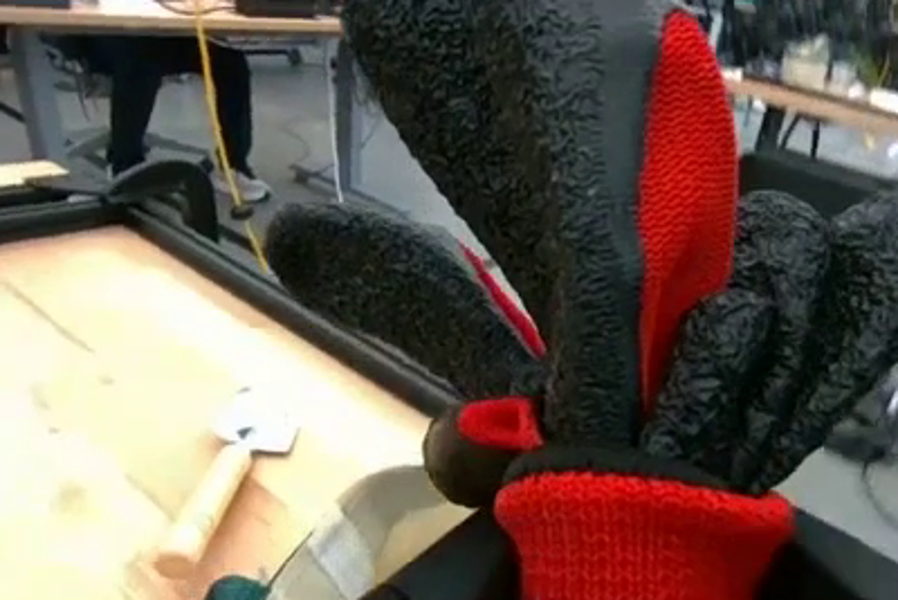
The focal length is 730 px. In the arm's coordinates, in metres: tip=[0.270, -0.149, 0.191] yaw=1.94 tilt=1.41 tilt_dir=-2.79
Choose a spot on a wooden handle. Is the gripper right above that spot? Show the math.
Wooden handle: at (203, 513)
Spot straight below the gripper: (628, 517)
Gap right in the image ~ -0.163 m
Gap up in the image ~ 0.186 m
Image right, in the arm's axes = (cos(yaw), sin(yaw)) = (cos(1.94), sin(1.94)) = (-0.361, 0.933)
Image up, in the arm's axes = (-sin(yaw), cos(yaw)) = (-0.933, -0.361)
Move = gap right * image right + gap up * image up = -0.163 * (-0.361, 0.933) + 0.186 * (-0.933, -0.361) = (-0.115, -0.219) m
New position = tip + move = (0.270, -0.149) + (-0.115, -0.219) = (0.155, -0.368) m
Distance to move = sqrt((-0.115)**2 + (-0.219)**2) = 0.247 m
Lined up (within 0.02 m)? 0.247 >= 0.02, so no
